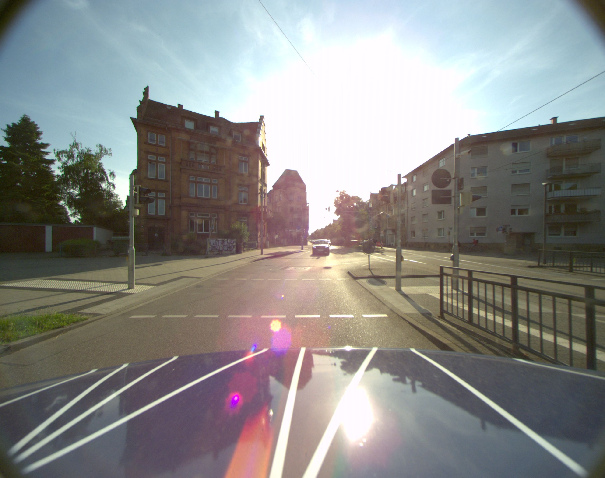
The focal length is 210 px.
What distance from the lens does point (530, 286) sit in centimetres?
800

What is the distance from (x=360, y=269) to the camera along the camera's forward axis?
12425mm

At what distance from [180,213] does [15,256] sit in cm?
1116

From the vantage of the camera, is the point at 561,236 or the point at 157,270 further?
the point at 561,236

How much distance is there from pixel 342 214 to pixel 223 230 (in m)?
29.2

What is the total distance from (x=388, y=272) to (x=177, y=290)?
363 inches

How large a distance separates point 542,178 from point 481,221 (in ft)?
27.8

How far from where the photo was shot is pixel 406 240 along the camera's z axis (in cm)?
4712

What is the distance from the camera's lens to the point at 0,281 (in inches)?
304

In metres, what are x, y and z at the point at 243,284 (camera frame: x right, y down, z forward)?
(-2.26, 1.60, 7.97)

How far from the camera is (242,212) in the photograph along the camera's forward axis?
25.7m

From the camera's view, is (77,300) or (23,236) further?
(23,236)

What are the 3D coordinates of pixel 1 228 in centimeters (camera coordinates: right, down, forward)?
(-2343, -97, 1644)

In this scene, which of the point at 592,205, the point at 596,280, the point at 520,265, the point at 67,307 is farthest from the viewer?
the point at 592,205

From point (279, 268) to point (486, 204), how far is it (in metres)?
33.2

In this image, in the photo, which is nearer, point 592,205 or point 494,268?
point 494,268

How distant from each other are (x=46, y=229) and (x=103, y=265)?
11114mm

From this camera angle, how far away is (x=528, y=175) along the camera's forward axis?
28.6m

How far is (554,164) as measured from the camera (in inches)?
1093

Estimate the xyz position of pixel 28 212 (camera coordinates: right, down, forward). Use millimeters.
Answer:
(-45228, -4787, 34891)

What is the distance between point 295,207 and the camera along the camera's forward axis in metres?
59.4

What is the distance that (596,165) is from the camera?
2634cm

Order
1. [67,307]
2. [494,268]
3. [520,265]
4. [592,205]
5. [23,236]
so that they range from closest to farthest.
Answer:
[67,307] → [494,268] → [520,265] → [23,236] → [592,205]
